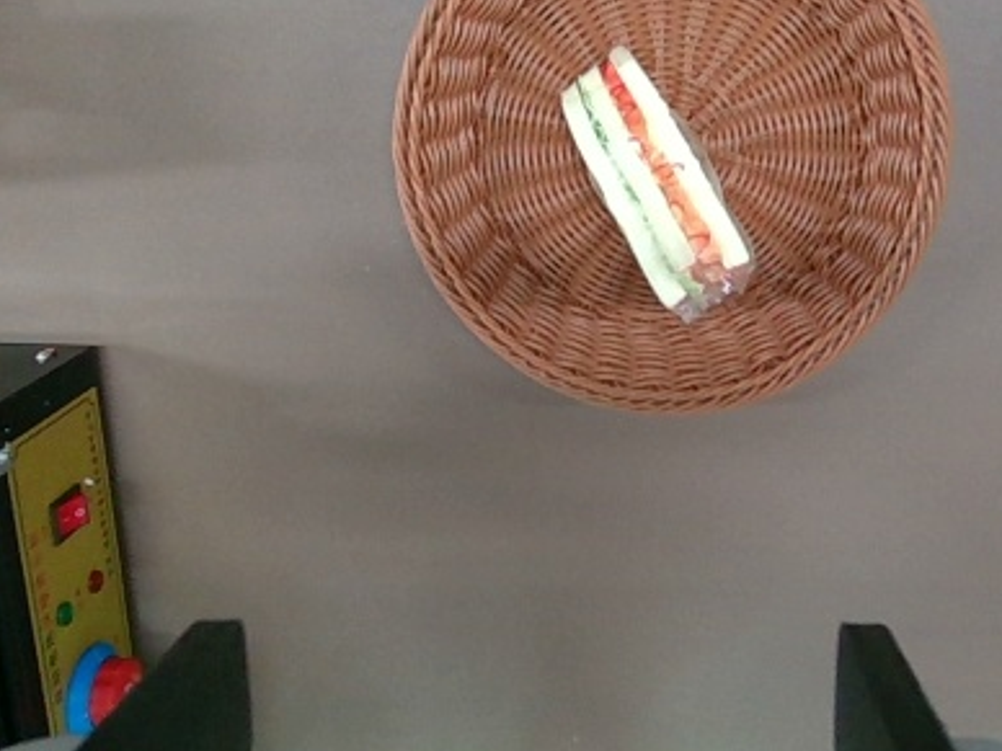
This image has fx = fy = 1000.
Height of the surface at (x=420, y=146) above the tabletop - 5.4 cm
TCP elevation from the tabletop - 44.5 cm
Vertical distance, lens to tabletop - 58.8 cm
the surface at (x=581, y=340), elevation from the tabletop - 3.3 cm
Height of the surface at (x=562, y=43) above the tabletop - 1.6 cm
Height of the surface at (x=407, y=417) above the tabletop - 0.0 cm
